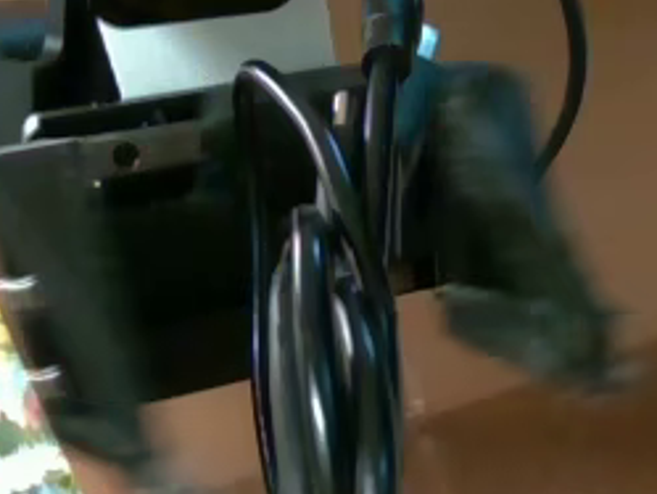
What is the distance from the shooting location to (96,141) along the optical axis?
186 mm

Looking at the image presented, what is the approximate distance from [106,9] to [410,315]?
0.85m

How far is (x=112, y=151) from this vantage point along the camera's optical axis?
18.6 cm

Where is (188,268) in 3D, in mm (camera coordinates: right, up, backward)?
(-32, -5, -199)

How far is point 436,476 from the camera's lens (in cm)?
89.1

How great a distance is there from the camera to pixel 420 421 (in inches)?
40.39

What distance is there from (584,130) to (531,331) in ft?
2.89

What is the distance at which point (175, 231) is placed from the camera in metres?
0.20

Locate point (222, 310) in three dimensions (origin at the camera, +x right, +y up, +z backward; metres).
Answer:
(-0.025, -0.015, -0.203)

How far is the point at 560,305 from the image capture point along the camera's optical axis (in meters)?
0.15

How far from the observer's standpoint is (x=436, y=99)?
0.19 m

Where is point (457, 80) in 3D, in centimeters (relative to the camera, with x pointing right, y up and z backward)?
(3.0, 3.8, -19.7)

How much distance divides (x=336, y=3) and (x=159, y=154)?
2.559 feet

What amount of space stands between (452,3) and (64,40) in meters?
0.73

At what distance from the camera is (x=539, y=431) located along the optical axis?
916mm

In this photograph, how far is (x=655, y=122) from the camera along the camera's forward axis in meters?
1.00
